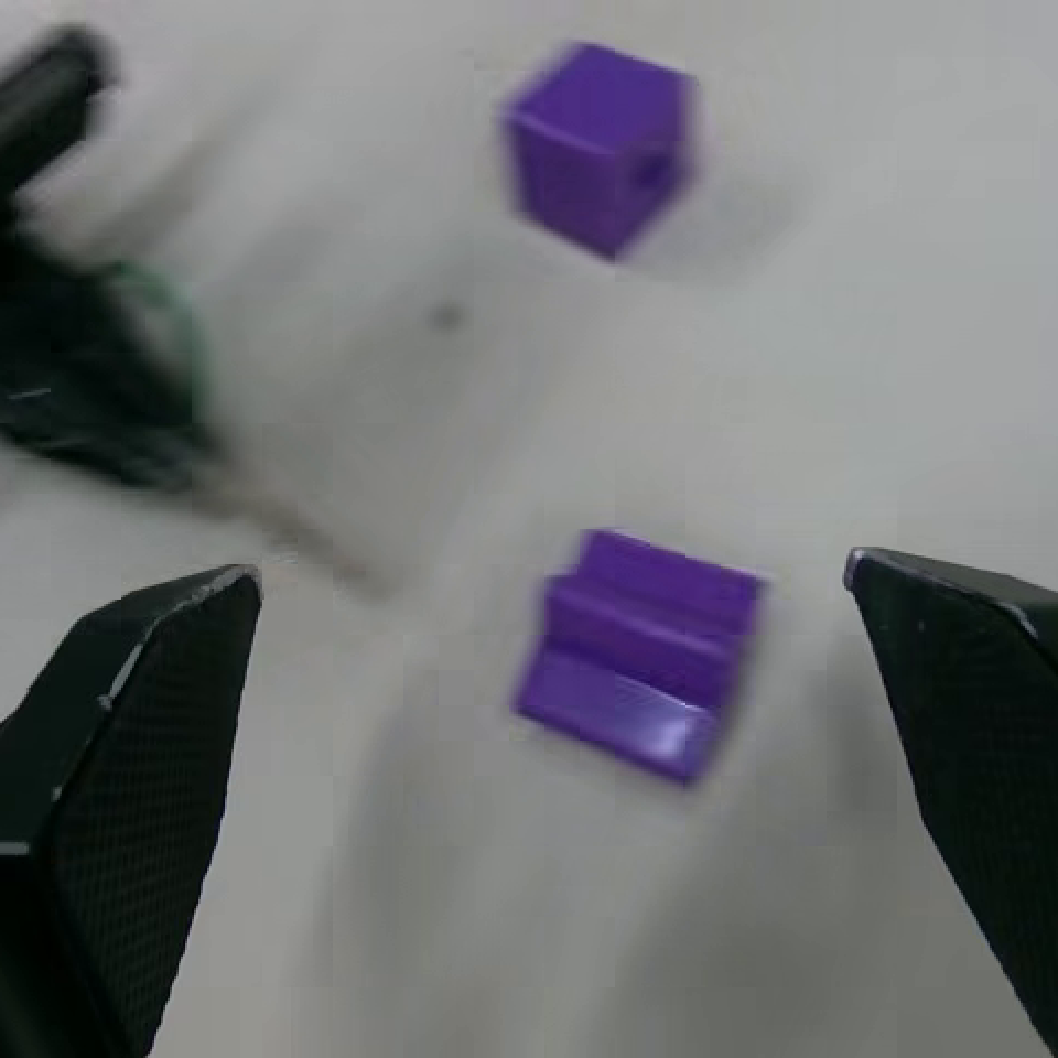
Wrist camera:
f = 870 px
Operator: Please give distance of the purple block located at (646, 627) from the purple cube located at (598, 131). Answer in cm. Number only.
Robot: 9.9
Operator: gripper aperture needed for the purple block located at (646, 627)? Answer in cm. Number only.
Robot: 2.9
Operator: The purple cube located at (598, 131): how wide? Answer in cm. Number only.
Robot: 3.8
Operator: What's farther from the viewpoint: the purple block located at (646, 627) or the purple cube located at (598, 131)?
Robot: purple cube
